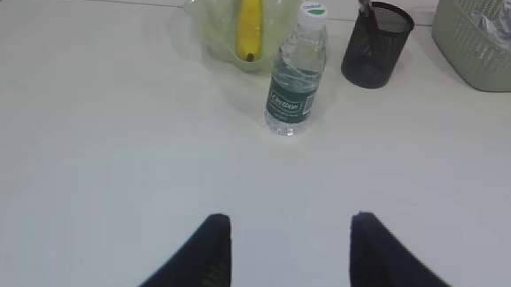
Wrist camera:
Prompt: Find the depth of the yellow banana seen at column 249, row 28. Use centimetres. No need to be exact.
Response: 64 centimetres

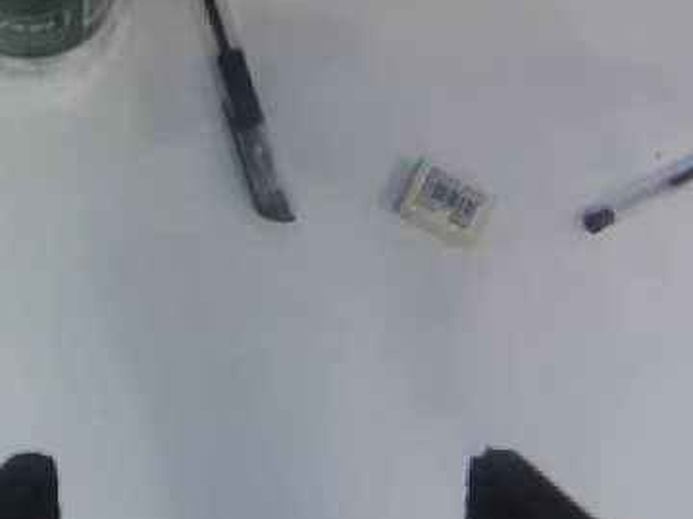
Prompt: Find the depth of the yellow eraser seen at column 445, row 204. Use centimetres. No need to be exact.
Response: 36 centimetres

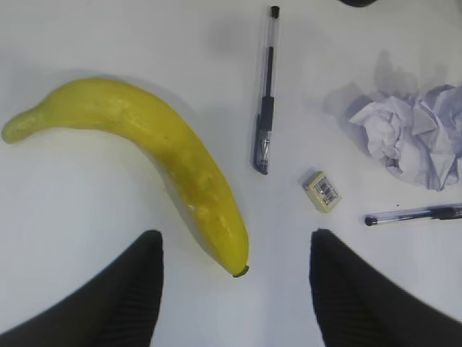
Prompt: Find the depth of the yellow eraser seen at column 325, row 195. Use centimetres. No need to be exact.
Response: 32 centimetres

